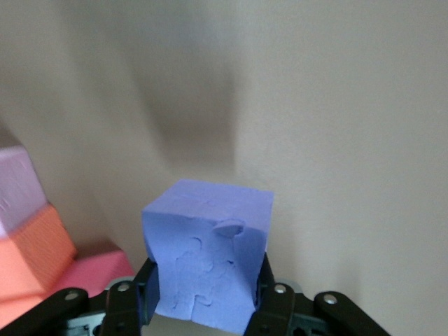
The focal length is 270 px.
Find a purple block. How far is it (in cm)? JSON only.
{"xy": [206, 230], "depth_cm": 12.4}
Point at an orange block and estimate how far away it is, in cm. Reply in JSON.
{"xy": [36, 255], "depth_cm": 25.2}
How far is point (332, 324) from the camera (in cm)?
9.7
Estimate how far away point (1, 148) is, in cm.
25.9
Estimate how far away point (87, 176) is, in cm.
27.1
